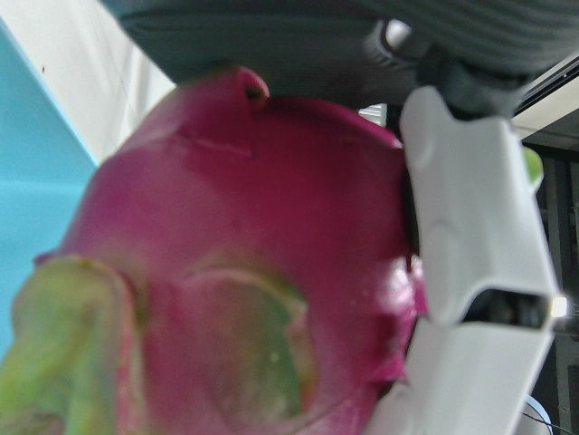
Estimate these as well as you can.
### Estimate the depth separation of the spot at pixel <265, 87> relative to the spot at pixel <505, 149>.
2.2 cm

### Estimate the depth separation of the spot at pixel <313, 90> relative to the spot at pixel <470, 267>.
3.1 cm

### The spot at pixel <221, 396> — depth?
7.9 cm

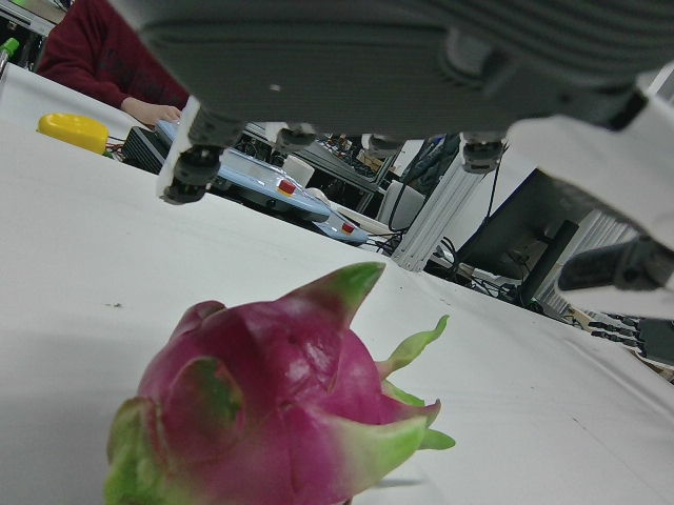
### Estimate the depth separation of the spot at pixel <197, 218> relative to the spot at pixel <551, 51>.
48.1 cm

### Estimate the depth separation of the spot at pixel <569, 336> relative to the spot at pixel <578, 63>.
118.0 cm

### The spot at pixel <294, 374> — depth?
18.1 cm

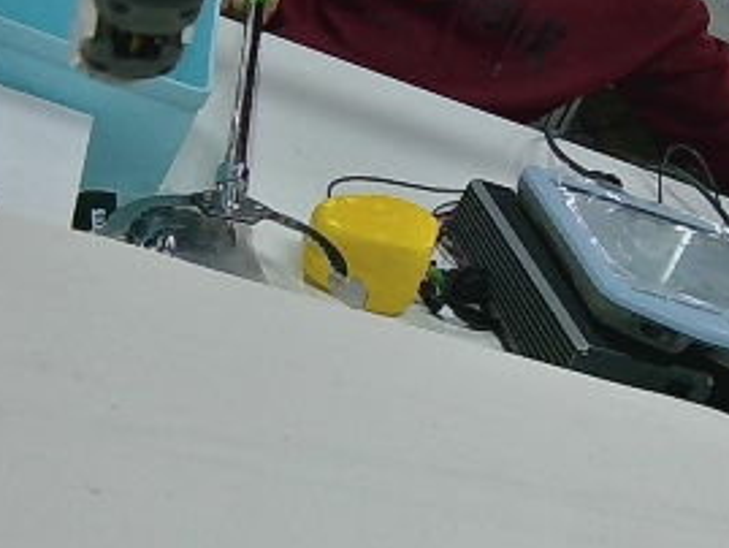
### Estimate the depth separation of the spot at pixel <546, 359> relative to the spot at pixel <136, 373>.
29.8 cm

### The spot at pixel <472, 533> — depth?
56.6 cm

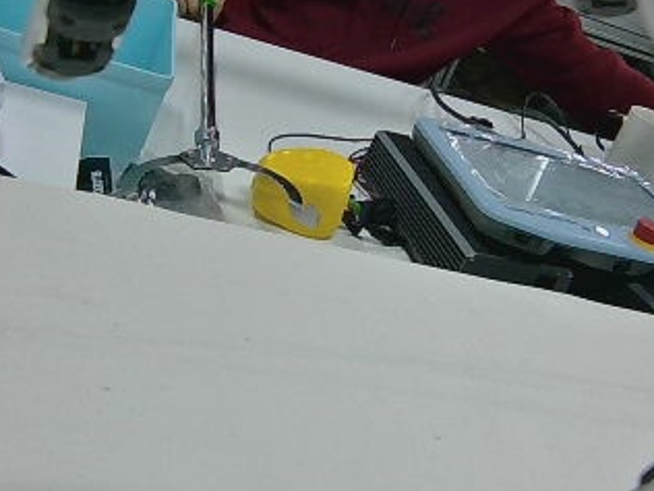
### Estimate the depth separation of the spot at pixel <601, 313> relative to the spot at pixel <553, 392>.
12.8 cm

### The spot at pixel <313, 133> — depth?
111.0 cm

